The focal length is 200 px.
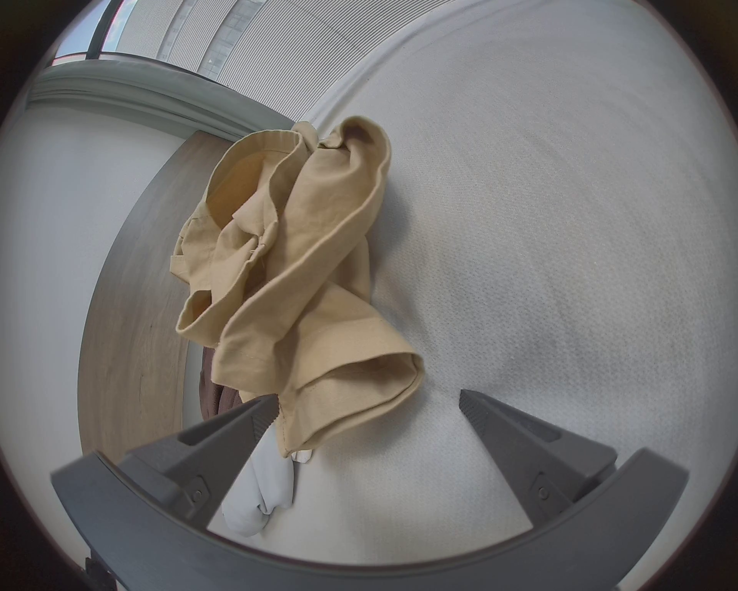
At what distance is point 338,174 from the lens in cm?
9.2

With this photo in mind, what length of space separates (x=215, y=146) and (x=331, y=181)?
3.965 feet

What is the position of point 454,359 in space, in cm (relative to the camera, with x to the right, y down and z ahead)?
(3.7, 2.7, 7.9)

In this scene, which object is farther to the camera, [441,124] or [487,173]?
[441,124]

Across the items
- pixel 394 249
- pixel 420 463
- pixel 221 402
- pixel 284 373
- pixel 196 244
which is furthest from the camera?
pixel 221 402

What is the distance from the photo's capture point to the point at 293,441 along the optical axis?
3.41 inches

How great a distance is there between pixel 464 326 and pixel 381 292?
53mm

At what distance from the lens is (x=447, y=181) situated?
0.101 meters

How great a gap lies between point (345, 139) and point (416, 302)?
97 millimetres

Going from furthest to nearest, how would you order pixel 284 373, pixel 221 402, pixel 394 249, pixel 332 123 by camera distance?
1. pixel 332 123
2. pixel 221 402
3. pixel 394 249
4. pixel 284 373

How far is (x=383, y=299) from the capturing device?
4.54 inches

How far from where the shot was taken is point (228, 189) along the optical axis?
0.143 meters

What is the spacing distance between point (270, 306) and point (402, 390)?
0.071m

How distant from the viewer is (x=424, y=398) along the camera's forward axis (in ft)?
0.275

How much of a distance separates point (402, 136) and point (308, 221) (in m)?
0.123

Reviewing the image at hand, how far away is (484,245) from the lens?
80 millimetres

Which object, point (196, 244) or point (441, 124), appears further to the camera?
point (196, 244)

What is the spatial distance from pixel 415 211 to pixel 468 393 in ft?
0.329

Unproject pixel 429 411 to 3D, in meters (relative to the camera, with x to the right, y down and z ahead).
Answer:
(0.028, 0.052, 0.080)

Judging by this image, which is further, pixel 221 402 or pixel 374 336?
pixel 221 402

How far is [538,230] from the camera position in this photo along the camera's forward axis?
6.4 cm

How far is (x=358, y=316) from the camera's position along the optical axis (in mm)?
99

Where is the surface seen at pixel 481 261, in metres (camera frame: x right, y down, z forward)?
(0.050, -0.016, 0.080)
